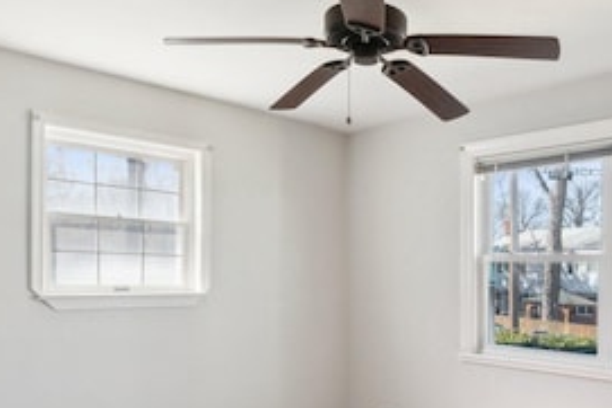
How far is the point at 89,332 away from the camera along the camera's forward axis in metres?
3.61

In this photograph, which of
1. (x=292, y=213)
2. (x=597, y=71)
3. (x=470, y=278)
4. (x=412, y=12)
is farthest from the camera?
(x=292, y=213)

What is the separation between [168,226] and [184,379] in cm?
92

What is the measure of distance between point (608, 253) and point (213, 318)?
2383 millimetres

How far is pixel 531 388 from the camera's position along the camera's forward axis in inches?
136

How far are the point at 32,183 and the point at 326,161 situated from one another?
1.97 meters

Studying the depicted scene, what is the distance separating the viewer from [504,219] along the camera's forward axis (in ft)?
12.4

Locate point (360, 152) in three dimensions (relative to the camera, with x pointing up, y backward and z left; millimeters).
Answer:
(363, -4745, -419)

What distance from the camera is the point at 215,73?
3.66 metres

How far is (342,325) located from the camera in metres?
4.72

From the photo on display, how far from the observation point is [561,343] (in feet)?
11.2

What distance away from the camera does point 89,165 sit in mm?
3794

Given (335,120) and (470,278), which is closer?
(470,278)

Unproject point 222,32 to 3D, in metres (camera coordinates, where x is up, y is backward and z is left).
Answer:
(0.75, -3.07, 0.35)

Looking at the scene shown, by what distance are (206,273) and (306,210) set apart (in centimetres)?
90

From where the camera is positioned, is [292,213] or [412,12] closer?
[412,12]

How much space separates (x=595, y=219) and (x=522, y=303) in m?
0.67

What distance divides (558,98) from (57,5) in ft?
8.11

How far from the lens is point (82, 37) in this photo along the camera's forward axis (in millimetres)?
3245

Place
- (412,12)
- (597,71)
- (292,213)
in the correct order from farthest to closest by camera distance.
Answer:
(292,213) → (597,71) → (412,12)

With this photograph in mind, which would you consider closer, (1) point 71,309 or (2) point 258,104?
(1) point 71,309

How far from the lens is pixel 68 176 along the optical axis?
3.72 metres

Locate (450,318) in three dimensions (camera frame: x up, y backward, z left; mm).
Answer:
(-736, -3961, -926)
